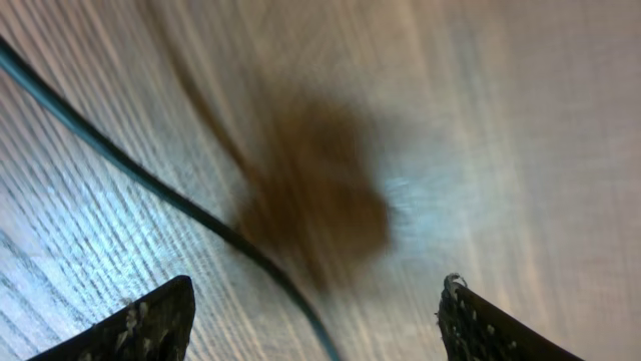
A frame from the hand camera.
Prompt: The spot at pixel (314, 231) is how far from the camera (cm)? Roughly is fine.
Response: Approximately 12 centimetres.

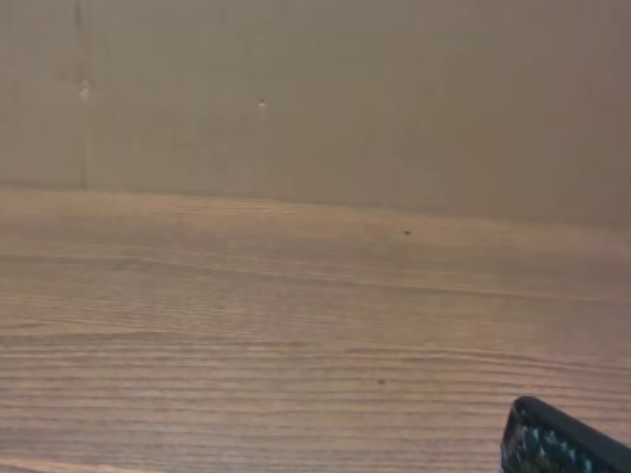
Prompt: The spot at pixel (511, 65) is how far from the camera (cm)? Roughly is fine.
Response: Approximately 60 centimetres.

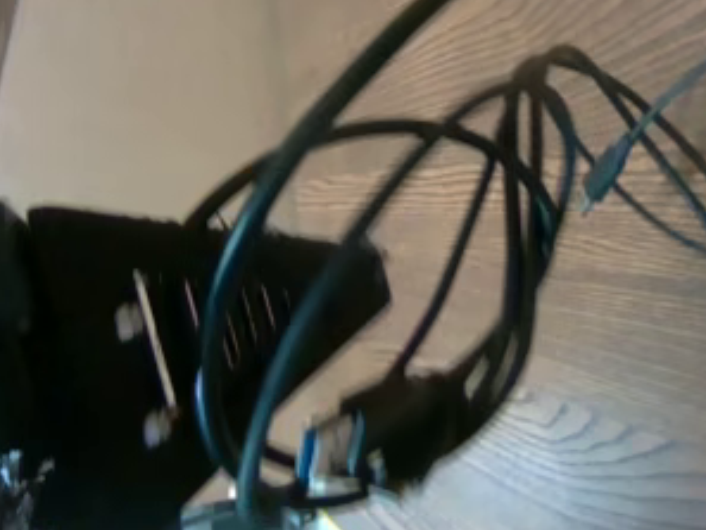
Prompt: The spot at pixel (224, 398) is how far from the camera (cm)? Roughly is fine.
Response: Approximately 16 centimetres.

